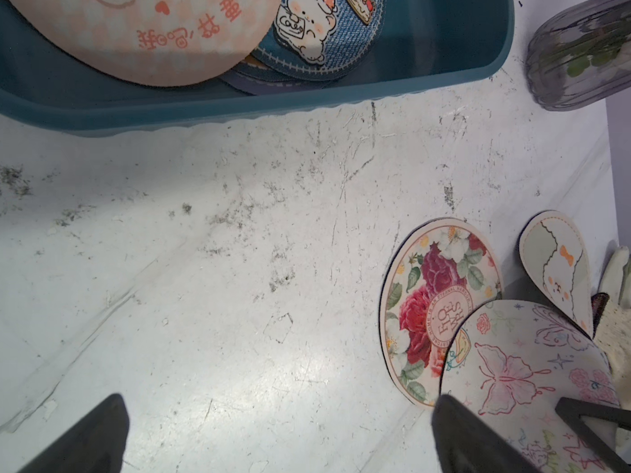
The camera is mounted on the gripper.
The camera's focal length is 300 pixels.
In terms of distance to the camera, between the point at (560, 288) and the point at (297, 247) the larger belongs to the point at (560, 288).
The estimated depth of the point at (17, 455) from the camera is 15.4cm.
The point at (246, 195) has a depth from the camera of 22.1cm.
Given the point at (447, 98) and the point at (220, 0), the farther one from the lens is the point at (447, 98).
